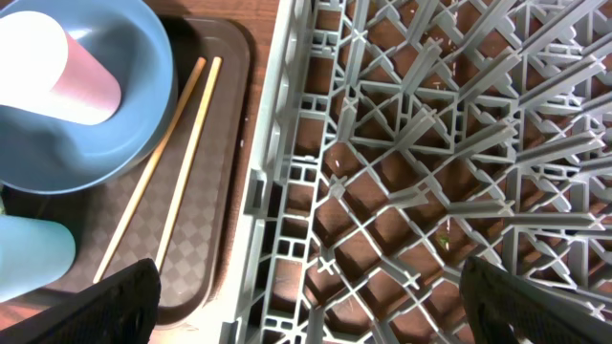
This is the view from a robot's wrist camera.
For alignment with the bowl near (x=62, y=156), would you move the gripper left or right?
Left.
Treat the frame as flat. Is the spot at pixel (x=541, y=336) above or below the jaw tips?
Below.
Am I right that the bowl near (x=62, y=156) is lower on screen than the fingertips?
No.
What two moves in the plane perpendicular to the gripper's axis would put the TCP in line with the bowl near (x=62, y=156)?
Left by 243 mm, down by 44 mm.
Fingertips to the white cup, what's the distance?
252 mm.
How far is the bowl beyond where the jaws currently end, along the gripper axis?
213 mm.
